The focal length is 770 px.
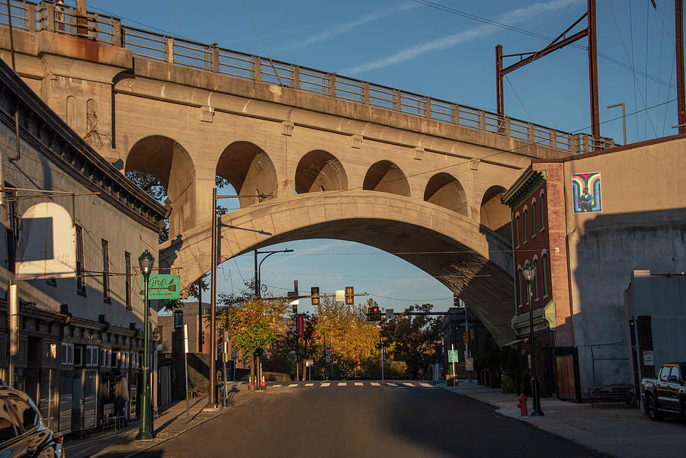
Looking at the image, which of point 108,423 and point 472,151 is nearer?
point 108,423

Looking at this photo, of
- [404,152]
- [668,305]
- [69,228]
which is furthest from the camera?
[404,152]

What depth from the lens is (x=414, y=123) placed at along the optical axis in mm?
43312

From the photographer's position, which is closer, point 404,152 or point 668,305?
point 668,305

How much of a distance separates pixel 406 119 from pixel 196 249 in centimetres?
1498

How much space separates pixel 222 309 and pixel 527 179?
26.2 meters

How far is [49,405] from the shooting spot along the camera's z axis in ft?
62.1

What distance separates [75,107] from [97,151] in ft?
6.40

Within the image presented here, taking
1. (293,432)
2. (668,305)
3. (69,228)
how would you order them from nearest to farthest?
(69,228)
(293,432)
(668,305)

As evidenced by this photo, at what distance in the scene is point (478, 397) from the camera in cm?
4044

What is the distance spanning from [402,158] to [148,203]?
17.5 meters

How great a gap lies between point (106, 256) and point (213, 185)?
10779mm

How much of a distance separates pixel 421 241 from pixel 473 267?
14.1ft

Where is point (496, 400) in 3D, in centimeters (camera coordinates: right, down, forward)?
(745, 832, 3738)

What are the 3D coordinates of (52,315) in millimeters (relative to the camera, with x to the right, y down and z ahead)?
(-7153, 2119, 18953)

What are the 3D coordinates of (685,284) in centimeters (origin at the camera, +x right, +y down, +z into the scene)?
(1235, 201, 2778)

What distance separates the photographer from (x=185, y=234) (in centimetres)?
3425

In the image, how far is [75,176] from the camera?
72.8 feet

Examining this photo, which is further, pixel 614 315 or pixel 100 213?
pixel 614 315

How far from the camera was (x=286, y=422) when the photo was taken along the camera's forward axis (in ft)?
83.9

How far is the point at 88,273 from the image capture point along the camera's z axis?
23188mm

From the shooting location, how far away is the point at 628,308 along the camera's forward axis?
29469 mm

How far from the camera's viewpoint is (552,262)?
36.2 metres
